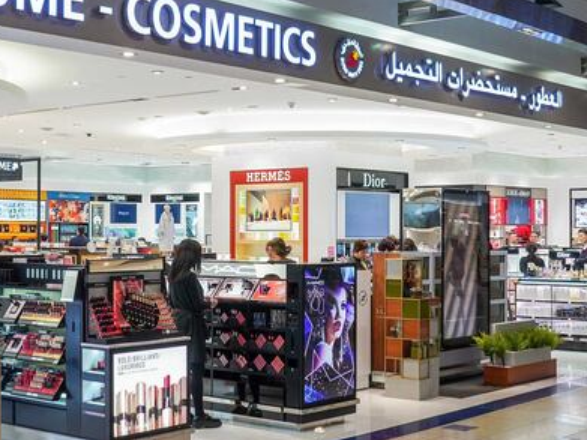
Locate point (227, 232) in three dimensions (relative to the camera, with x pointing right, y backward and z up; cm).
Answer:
(-131, -1958, -24)

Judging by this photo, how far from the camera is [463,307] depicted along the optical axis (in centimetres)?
1129

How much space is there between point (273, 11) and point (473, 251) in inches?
190

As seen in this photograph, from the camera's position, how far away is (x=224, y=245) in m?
19.7

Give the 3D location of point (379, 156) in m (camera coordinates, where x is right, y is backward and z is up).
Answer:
(1.67, -19.67, 1.23)

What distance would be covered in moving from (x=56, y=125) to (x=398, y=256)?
7603 mm

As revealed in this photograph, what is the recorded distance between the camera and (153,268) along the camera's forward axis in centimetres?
717

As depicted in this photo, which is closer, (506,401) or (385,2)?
(385,2)

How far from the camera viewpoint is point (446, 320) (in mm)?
11027

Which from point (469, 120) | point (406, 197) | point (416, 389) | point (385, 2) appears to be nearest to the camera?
point (385, 2)

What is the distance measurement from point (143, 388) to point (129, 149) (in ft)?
44.9

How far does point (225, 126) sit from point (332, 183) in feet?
8.83

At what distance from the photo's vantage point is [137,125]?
16.0m

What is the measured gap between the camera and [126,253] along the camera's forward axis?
13988 mm

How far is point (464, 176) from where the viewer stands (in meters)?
22.7

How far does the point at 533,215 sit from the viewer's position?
24.3 meters

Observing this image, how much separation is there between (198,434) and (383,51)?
3.62 meters

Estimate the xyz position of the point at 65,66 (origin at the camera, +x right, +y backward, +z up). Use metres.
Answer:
(-2.34, -10.09, 1.57)

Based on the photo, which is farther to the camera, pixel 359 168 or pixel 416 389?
pixel 359 168

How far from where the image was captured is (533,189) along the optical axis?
80.2ft

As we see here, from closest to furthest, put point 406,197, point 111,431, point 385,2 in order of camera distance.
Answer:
point 111,431 < point 385,2 < point 406,197

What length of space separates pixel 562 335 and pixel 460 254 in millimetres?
3930

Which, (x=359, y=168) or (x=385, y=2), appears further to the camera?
(x=359, y=168)
